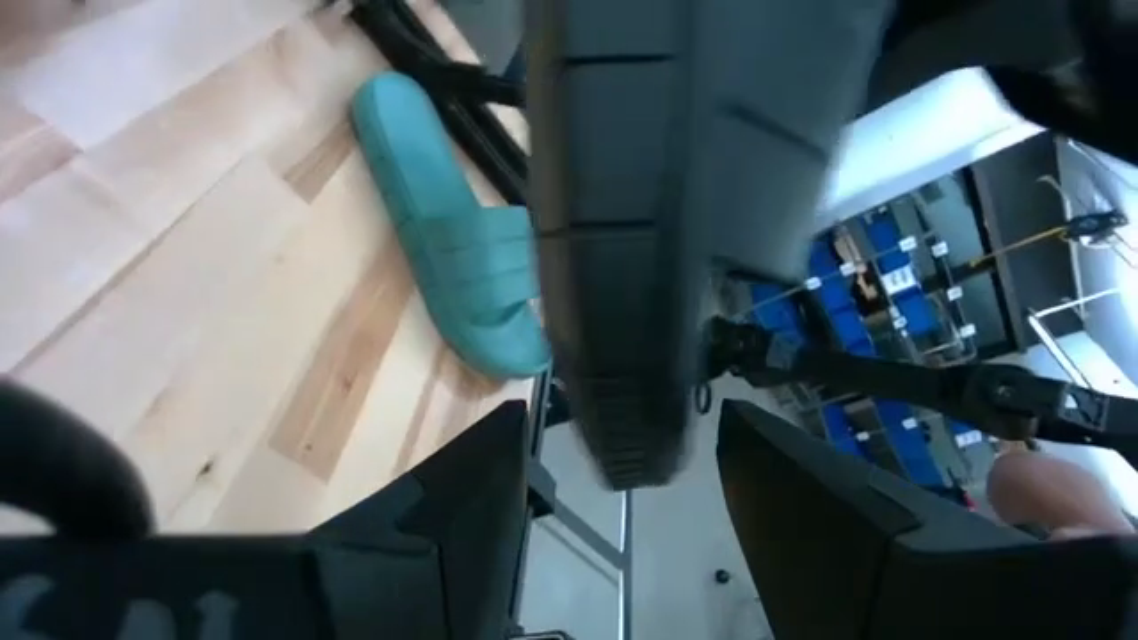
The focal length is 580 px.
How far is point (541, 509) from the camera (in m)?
0.453
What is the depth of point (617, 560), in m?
1.997
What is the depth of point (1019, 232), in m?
4.021
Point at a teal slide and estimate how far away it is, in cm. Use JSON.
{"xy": [468, 240], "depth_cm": 42.2}
